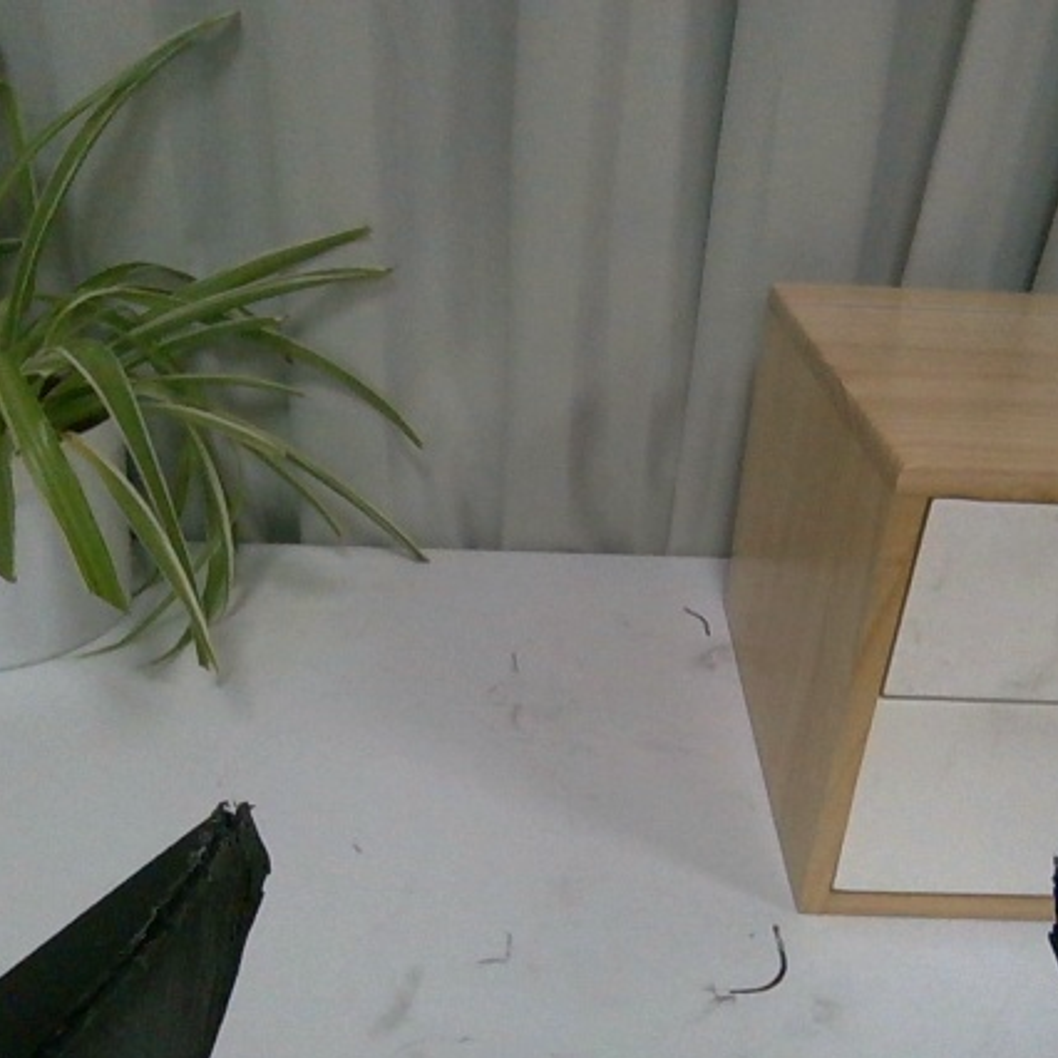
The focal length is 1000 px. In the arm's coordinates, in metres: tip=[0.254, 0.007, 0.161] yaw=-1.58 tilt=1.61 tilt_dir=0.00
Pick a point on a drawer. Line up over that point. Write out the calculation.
Drawer: at (1002, 599)
Where the gripper would land: below the image
Offset right in the image ≈ 0.150 m
Offset up in the image ≈ 0.225 m
Image right, in the arm's axes = (cos(yaw), sin(yaw)) = (cos(-1.58), sin(-1.58)) = (-0.009, -1.000)
Image up, in the arm's axes = (-sin(yaw), cos(yaw)) = (1.000, -0.009)
Move = offset right · image right + offset up · image up = 0.150 · (-0.009, -1.000) + 0.225 · (1.000, -0.009) = (0.224, -0.152) m
Goal = tip + move = (0.254, 0.007) + (0.224, -0.152) = (0.478, -0.145) m
Length of the move = √(0.224² + (-0.152)²) = 0.271 m
Lined up already (within 0.02 m)? 0.271 ≥ 0.02, so no
